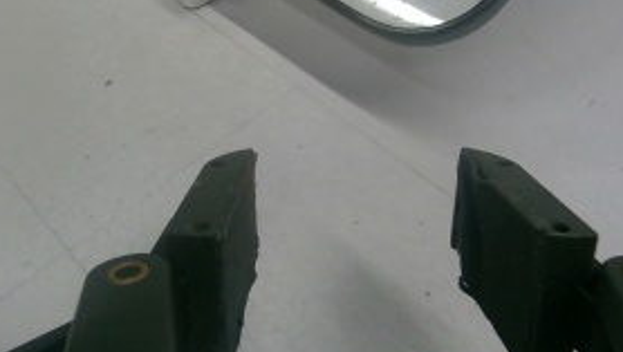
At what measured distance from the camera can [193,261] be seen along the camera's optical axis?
7.1 centimetres

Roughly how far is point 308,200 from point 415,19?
6.4 centimetres

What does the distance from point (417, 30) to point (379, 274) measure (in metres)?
0.074

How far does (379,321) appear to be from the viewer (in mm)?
130

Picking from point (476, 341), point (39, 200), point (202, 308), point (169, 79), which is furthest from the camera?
point (169, 79)

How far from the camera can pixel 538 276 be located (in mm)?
71

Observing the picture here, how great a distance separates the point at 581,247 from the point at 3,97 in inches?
7.32

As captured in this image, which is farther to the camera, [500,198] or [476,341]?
[476,341]

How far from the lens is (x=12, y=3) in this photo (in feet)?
0.668

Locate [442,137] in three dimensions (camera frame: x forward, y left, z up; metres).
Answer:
(0.166, -0.045, 0.013)

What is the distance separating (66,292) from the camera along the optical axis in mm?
134

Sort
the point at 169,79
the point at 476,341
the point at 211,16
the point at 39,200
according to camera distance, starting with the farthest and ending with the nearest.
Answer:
the point at 211,16 → the point at 169,79 → the point at 39,200 → the point at 476,341

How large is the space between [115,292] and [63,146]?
0.116 metres

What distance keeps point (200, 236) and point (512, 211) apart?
0.048 m

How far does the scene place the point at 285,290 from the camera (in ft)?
0.443

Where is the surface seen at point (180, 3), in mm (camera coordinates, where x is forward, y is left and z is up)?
(205, 56, 74)

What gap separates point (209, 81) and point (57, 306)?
0.295 ft

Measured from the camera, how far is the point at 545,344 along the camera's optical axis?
7.4 cm

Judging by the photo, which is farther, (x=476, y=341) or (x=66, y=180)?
(x=66, y=180)

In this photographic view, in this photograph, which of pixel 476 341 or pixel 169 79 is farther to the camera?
pixel 169 79

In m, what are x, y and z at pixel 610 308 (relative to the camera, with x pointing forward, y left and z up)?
(0.064, -0.039, -0.017)

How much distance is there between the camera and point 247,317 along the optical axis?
0.131 metres

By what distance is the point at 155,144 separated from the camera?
162mm
